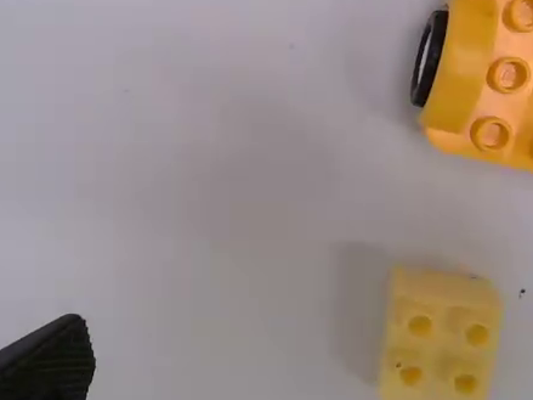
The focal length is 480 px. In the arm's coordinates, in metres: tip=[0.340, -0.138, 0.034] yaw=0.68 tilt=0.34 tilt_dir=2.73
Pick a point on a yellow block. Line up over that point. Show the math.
Yellow block: at (442, 342)
Going straight down, the gripper lands at: (351, 240)
Error right in the image: about 0.029 m
Error up in the image: about -0.025 m
Image right, in the arm's axes = (cos(yaw), sin(yaw)) = (cos(0.68), sin(0.68)) = (0.778, 0.629)
Image up, in the arm's axes = (-sin(yaw), cos(yaw)) = (-0.629, 0.778)
Move = error right * image right + error up * image up = 0.029 * (0.778, 0.629) + (-0.025) * (-0.629, 0.778) = (0.038, -0.001) m
Target = tip + move = (0.340, -0.138) + (0.038, -0.001) = (0.378, -0.139) m
Length of the move = sqrt(0.038^2 + (-0.001)^2) = 0.038 m
Lined up to begin with (within 0.02 m)? 0.038 >= 0.02, so no
